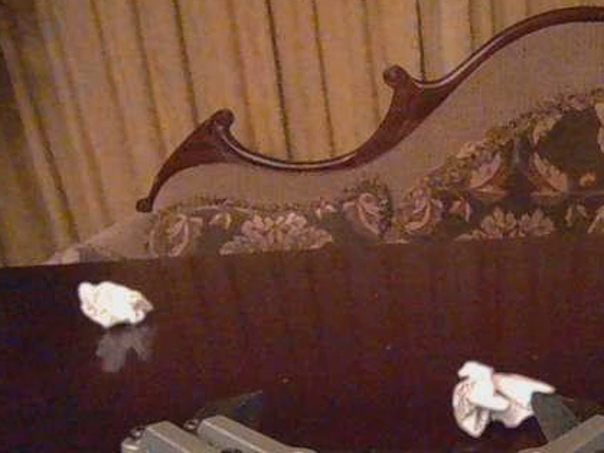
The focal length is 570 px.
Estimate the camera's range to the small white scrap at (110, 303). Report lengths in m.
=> Roughly 0.481 m
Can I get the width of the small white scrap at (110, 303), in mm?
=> Roughly 35 mm
